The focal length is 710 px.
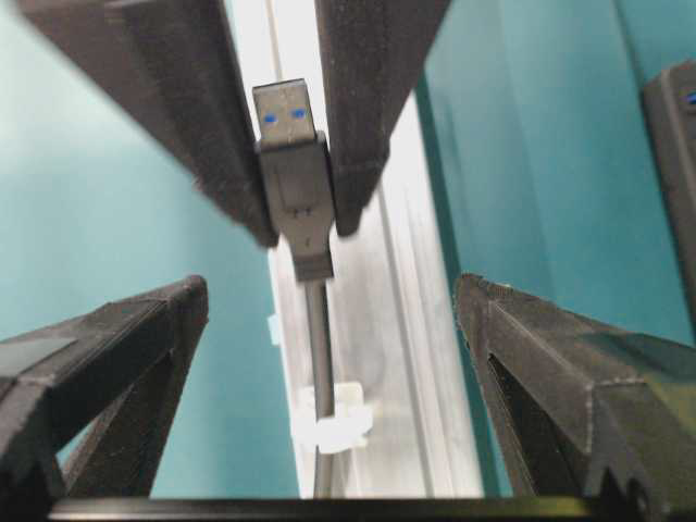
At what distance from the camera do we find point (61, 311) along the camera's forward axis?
0.264 m

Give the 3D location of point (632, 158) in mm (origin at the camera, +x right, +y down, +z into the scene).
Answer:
(113, -44, 277)

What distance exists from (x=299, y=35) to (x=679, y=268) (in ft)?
0.554

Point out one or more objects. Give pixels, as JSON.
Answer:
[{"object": "ring", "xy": [332, 422]}]

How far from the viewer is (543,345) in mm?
101

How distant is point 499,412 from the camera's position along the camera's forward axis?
0.135 m

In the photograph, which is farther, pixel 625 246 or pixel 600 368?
pixel 625 246

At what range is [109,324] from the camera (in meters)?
0.110

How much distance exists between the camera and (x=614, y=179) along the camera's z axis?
0.275 meters

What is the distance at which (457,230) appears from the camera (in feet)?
0.889

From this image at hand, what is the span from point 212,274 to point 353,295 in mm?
57

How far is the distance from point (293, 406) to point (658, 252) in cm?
15.1

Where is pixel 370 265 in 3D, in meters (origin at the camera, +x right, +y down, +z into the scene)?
(0.009, -0.002, 0.251)

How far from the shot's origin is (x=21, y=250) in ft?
0.873

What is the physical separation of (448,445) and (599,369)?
0.156 metres

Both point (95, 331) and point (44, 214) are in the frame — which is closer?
point (95, 331)

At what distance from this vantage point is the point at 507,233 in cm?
27.1

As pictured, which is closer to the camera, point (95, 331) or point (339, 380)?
point (95, 331)
